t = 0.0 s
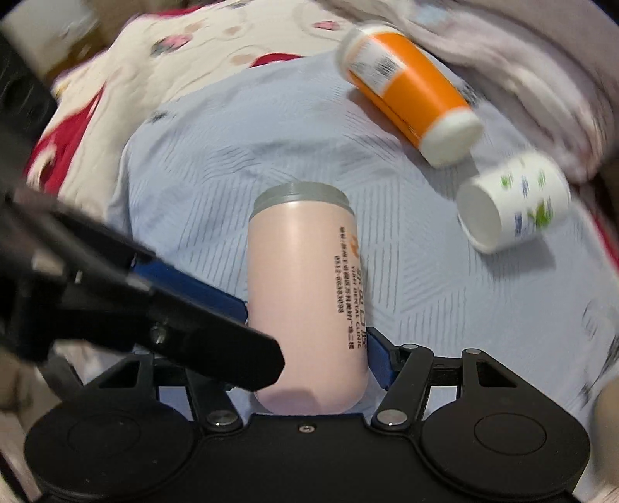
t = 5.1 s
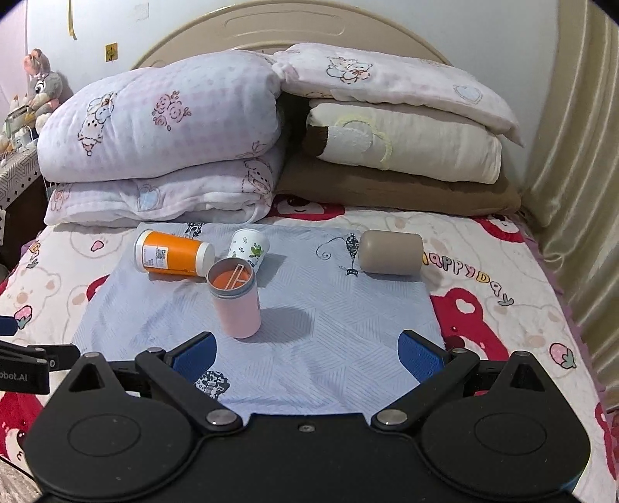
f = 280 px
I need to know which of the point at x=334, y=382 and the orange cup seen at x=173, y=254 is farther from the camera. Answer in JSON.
{"result": "orange cup seen at x=173, y=254"}
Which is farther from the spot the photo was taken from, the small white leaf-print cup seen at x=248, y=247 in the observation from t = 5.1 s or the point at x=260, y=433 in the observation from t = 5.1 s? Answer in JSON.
{"result": "small white leaf-print cup seen at x=248, y=247 in the observation from t = 5.1 s"}
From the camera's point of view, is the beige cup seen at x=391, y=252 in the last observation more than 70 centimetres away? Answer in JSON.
{"result": false}
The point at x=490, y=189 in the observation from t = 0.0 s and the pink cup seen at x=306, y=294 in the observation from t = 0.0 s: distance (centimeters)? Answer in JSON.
{"result_cm": 14.4}
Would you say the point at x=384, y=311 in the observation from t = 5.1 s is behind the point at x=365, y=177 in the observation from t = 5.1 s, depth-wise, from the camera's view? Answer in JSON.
{"result": false}
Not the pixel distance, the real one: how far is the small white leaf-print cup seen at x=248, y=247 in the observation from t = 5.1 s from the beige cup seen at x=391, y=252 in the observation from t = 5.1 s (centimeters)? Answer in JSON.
{"result_cm": 23.7}
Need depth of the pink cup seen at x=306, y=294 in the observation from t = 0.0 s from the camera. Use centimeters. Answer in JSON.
{"result_cm": 11.7}
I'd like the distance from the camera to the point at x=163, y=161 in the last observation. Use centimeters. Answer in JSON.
{"result_cm": 50.6}
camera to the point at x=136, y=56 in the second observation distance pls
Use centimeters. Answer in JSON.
{"result_cm": 80.6}
